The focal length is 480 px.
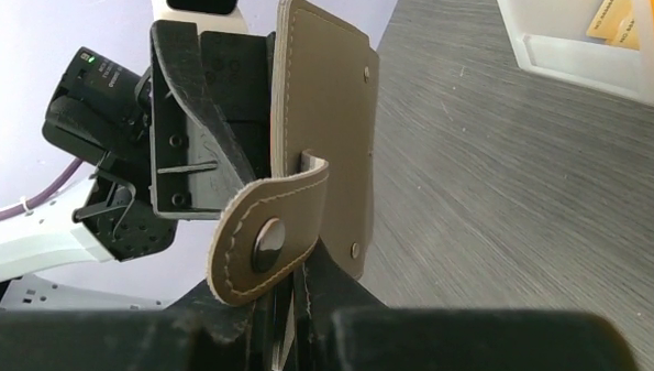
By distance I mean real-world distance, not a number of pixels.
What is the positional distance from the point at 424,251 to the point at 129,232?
0.826 feet

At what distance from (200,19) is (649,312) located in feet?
0.923

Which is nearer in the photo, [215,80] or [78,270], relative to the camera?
[215,80]

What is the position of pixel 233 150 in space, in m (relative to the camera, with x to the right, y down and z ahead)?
(-0.039, -0.015, 0.197)

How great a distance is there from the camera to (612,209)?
280mm

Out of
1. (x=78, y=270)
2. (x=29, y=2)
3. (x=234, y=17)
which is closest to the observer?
(x=234, y=17)

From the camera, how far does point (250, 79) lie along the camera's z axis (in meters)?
0.257

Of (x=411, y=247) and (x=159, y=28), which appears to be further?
(x=411, y=247)

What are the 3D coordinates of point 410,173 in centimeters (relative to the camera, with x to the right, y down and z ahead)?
(8.5, -1.3, 49.5)

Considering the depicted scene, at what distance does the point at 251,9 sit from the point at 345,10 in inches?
5.65

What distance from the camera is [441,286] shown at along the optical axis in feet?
1.305

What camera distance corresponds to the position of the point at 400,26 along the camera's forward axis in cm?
63.0

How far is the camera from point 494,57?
1.388 ft

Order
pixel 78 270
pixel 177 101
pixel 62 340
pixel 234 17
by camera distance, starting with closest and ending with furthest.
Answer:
pixel 62 340
pixel 177 101
pixel 234 17
pixel 78 270

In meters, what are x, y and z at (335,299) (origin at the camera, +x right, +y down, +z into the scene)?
(0.001, 0.020, 0.083)

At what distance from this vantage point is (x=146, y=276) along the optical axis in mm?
828

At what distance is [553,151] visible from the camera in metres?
0.332

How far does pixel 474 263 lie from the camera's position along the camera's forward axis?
1.213 feet

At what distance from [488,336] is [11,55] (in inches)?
31.06

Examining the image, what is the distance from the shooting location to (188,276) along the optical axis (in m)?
0.847

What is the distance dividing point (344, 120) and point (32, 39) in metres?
0.675

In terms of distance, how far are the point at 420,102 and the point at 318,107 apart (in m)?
0.405

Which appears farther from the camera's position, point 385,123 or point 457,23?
point 385,123
